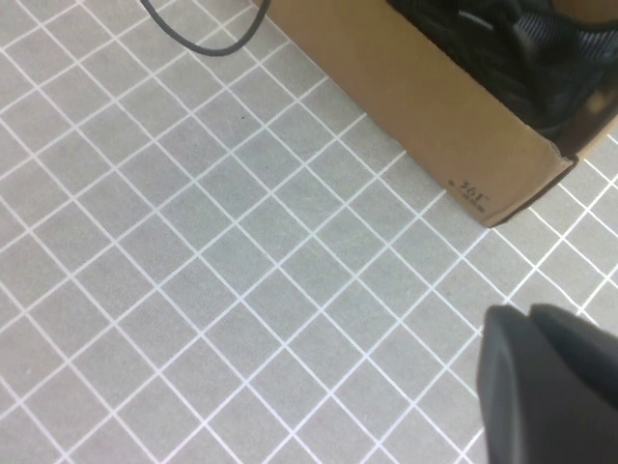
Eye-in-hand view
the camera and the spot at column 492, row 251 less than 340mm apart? Nope
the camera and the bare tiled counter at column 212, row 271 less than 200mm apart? Nope
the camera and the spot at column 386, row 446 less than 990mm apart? Yep
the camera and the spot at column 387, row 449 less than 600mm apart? Yep
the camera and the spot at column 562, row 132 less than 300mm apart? Nope
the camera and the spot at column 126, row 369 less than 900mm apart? Yep
